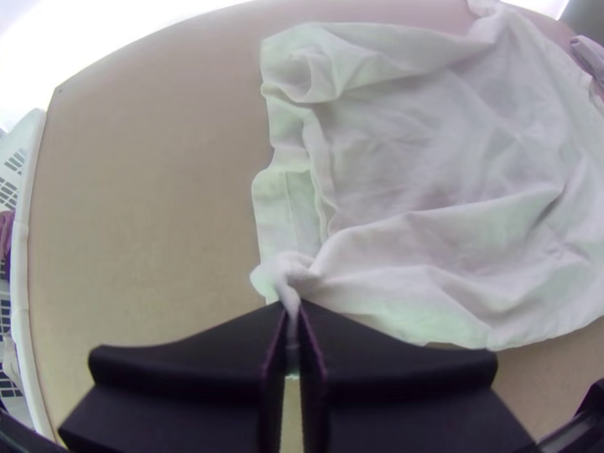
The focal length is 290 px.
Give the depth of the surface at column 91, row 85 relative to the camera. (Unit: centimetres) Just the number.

29.5

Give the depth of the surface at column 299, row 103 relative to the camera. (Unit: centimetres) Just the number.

22.4

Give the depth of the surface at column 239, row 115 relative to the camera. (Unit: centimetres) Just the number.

25.3

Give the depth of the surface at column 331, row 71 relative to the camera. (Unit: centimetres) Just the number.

21.8

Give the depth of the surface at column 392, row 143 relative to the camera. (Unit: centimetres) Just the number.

21.6

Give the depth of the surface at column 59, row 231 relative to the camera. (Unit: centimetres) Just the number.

22.5

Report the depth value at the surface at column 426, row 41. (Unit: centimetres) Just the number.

22.3

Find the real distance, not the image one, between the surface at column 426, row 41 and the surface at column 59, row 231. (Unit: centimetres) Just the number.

42.1

